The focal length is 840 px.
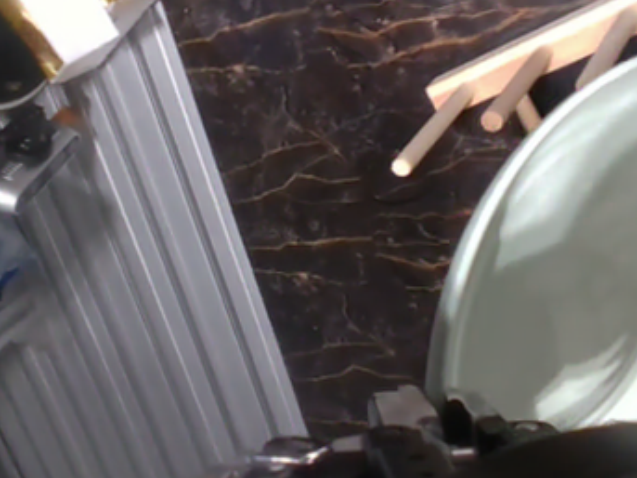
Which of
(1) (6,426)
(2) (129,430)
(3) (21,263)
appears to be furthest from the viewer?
(1) (6,426)

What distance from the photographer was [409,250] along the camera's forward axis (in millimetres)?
523

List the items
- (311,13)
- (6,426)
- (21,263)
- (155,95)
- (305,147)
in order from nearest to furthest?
(311,13) < (305,147) < (155,95) < (21,263) < (6,426)

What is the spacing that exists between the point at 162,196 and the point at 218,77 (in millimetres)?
116

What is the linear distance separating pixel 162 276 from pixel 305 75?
0.226 metres

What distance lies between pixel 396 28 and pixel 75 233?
0.339 m

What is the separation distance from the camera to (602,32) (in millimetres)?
395

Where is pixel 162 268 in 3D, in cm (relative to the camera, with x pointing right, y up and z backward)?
(-12.0, -2.3, -64.1)

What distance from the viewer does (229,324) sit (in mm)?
635

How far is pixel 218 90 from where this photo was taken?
531 millimetres

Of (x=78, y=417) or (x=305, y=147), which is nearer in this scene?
(x=305, y=147)

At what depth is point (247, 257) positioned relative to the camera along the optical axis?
590 mm

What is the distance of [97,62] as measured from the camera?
534 millimetres

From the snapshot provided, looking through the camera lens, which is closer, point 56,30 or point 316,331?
point 56,30

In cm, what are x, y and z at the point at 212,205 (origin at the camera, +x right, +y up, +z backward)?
(-7.4, 2.3, -58.2)

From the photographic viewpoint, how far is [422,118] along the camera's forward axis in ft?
1.562

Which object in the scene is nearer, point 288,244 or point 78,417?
point 288,244

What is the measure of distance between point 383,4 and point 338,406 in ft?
0.983

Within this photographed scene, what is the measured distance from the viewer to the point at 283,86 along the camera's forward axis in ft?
1.666

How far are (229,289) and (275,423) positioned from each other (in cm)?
12.3

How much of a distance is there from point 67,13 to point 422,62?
8.08 inches

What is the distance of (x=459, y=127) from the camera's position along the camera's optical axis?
469 mm

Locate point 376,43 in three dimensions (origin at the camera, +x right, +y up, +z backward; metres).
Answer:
(0.032, 0.108, -0.467)
